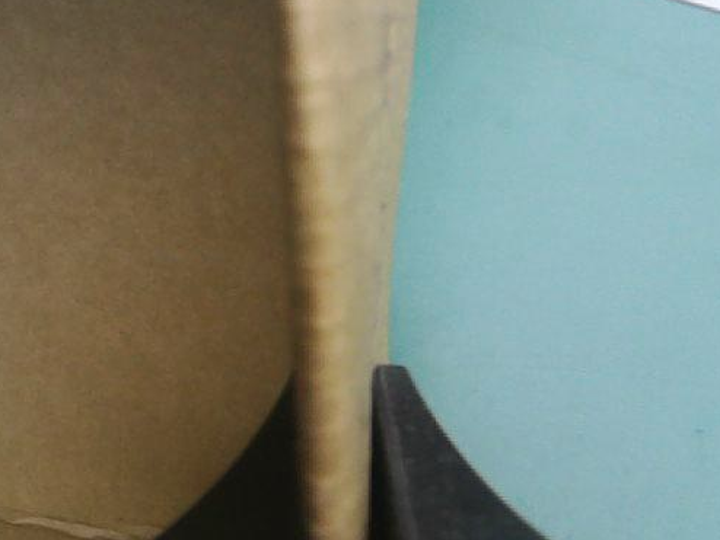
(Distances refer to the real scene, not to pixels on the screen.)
Input: For the log: distance between the point at column 416, row 433 and the point at column 513, row 479? Answer in a sentence.
Output: The point at column 416, row 433 and the point at column 513, row 479 sit about 230 millimetres from each other.
Input: At what distance from the camera does the point at column 660, row 434 appear? Answer in a sentence.
Output: The point at column 660, row 434 sits 313 millimetres from the camera.
Input: distance camera the point at column 537, row 472
Answer in a sentence.
Output: The scene depth at the point at column 537, row 472 is 310 millimetres.
Input: Tell me the distance from the camera to the point at column 569, row 526. Answer in a sentence.
Output: The z-distance from the camera to the point at column 569, row 526 is 303 millimetres.
Input: What is the true 3D distance from the point at column 695, row 460 to the point at column 660, row 434? Answer in a sentence.
Output: Measured point to point, the point at column 695, row 460 and the point at column 660, row 434 are 16 millimetres apart.
